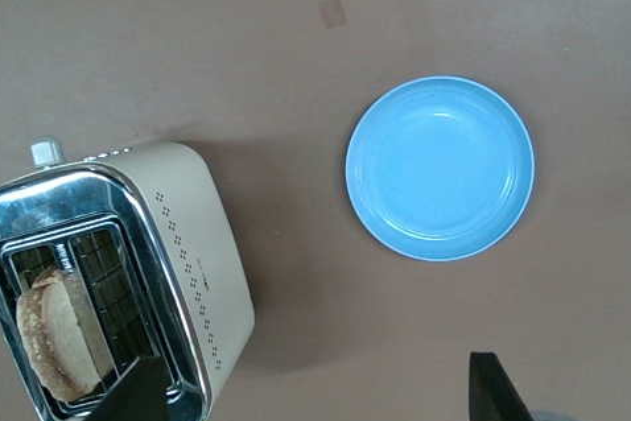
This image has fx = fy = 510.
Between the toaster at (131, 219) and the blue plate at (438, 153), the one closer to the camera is the toaster.
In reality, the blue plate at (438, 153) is 20.0 cm wide.
